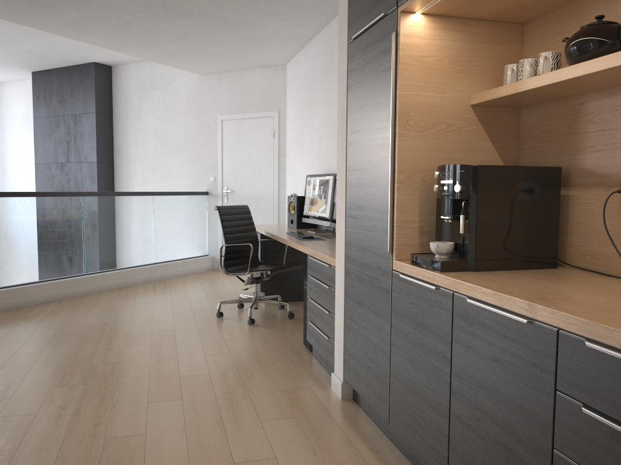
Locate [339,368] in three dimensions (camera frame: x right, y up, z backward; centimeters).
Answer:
(16, -76, -299)

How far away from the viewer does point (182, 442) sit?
243cm

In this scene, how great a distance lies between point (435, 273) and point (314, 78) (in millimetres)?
4004

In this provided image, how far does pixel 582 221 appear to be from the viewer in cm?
204

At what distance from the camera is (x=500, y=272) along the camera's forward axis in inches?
77.7

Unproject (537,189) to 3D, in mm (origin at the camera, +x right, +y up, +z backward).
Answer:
(850, 160, -2017)

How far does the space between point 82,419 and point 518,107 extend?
2539mm

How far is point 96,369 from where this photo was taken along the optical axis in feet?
11.1

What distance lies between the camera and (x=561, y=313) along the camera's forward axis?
1.33 m

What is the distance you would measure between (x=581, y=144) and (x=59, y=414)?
2.71 meters

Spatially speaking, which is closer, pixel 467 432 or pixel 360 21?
pixel 467 432

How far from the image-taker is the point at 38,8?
4.68 meters

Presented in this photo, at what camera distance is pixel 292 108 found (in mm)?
6477

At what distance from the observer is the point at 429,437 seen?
2.00 metres

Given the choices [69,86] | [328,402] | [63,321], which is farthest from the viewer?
[69,86]

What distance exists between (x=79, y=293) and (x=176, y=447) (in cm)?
373

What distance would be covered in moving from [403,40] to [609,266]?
1.18 m

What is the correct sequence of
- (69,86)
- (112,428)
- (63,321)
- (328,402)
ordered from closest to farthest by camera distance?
(112,428), (328,402), (63,321), (69,86)

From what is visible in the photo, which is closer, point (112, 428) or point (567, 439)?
point (567, 439)

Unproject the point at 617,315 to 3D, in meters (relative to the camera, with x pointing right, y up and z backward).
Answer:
(0.75, -0.20, -1.30)

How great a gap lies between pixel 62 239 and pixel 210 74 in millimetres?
3082

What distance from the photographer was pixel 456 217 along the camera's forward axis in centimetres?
206
